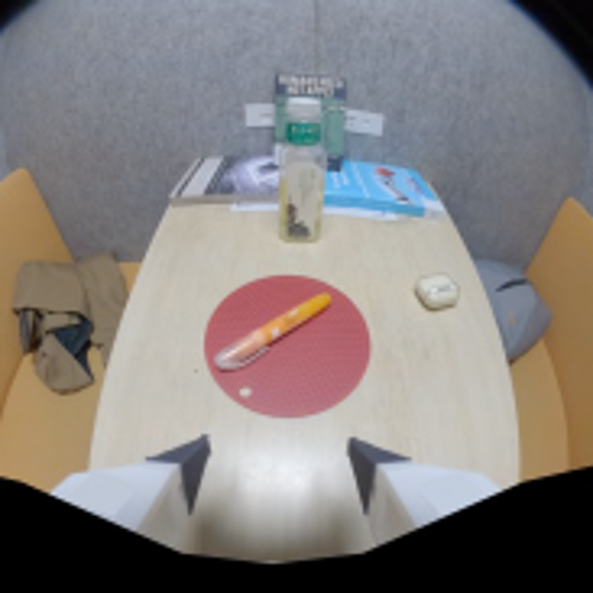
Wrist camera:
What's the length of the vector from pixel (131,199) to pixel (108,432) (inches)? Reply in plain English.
Best guess: 25.1 inches.
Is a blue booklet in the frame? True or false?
True.
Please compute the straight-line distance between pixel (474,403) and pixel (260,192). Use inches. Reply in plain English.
Roughly 17.5 inches in a straight line.
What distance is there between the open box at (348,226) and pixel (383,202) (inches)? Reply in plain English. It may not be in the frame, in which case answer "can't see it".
can't see it
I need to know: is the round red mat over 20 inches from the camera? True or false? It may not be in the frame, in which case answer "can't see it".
False.
